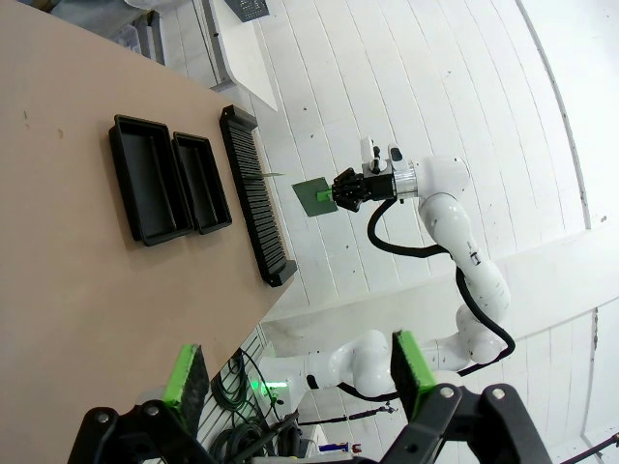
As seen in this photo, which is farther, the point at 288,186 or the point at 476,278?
the point at 288,186

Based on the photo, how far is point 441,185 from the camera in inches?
29.10

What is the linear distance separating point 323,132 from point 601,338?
92.14 inches

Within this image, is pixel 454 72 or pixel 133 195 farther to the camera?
pixel 454 72

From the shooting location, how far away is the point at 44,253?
288 mm

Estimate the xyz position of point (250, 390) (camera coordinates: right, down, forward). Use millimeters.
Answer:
(-160, 433, 911)

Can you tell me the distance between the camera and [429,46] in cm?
180.5

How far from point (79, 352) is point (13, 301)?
9.6 cm

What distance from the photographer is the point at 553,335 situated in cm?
179.5

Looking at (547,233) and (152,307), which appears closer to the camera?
(152,307)

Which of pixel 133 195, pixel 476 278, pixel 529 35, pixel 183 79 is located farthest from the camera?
pixel 529 35

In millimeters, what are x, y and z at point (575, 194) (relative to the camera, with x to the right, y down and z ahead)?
(1646, -255, 1690)

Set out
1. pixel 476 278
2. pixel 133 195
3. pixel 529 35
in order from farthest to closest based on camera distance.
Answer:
pixel 529 35 > pixel 476 278 > pixel 133 195

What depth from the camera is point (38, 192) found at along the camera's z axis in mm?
292

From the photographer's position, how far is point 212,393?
755 millimetres

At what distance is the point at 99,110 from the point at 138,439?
0.47 metres

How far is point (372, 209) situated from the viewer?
1.99 metres

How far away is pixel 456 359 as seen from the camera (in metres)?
0.88

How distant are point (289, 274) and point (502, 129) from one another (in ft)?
5.32

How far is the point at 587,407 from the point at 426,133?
7.763ft

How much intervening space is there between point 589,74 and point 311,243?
2.19 m

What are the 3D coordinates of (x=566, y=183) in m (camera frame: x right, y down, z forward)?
(1.571, -0.323, 1.700)

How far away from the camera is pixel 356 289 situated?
207.2cm
